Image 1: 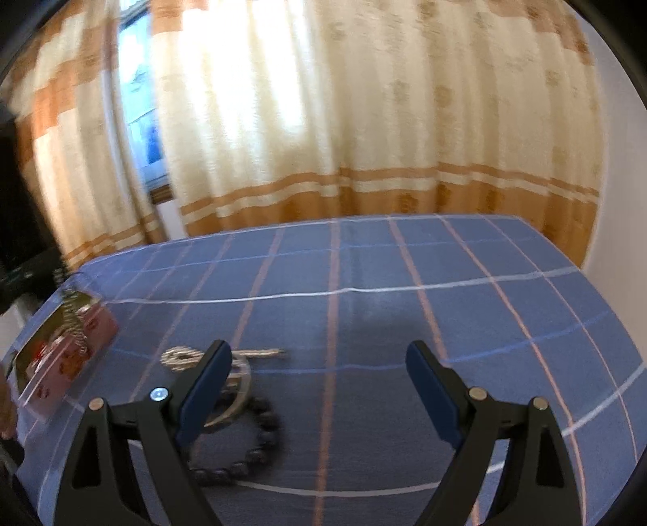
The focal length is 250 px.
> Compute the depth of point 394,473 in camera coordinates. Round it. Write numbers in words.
eleven centimetres
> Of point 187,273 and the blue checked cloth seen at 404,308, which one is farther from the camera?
point 187,273
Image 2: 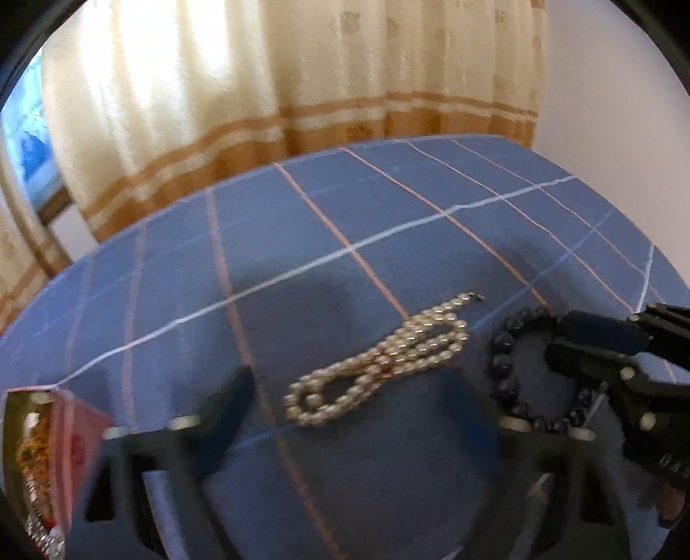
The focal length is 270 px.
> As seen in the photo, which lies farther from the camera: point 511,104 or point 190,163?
point 511,104
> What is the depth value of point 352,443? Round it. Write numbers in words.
eleven centimetres
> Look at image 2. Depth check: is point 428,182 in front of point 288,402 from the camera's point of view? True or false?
false
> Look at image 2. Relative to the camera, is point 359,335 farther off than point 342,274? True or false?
false
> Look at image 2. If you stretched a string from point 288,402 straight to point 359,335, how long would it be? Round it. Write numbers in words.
five centimetres
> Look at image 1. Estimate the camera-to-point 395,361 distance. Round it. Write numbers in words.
eighteen centimetres
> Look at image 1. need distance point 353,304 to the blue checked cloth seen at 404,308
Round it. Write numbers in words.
five centimetres
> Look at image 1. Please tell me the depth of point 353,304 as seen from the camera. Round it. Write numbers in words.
twenty-four centimetres
